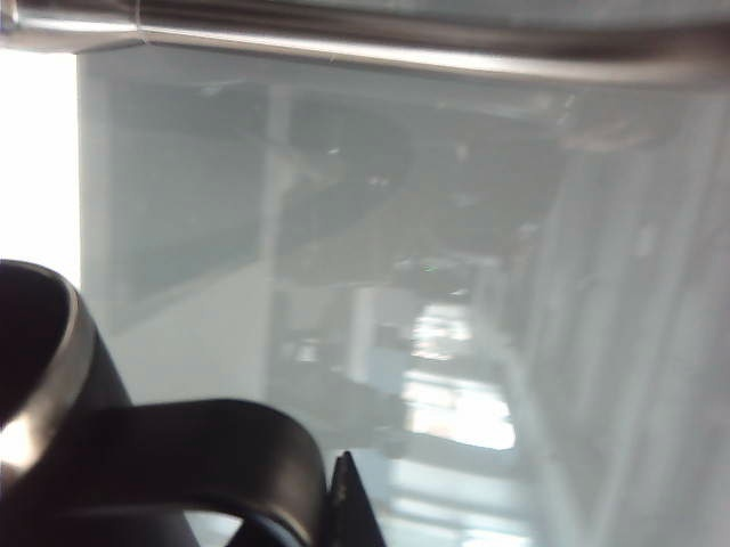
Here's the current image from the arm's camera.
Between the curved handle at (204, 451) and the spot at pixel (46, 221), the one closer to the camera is the curved handle at (204, 451).
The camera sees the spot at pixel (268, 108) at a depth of thirty-one centimetres.
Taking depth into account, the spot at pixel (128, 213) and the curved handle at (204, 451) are thirty centimetres apart.
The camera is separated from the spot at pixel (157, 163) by thirty-three centimetres.
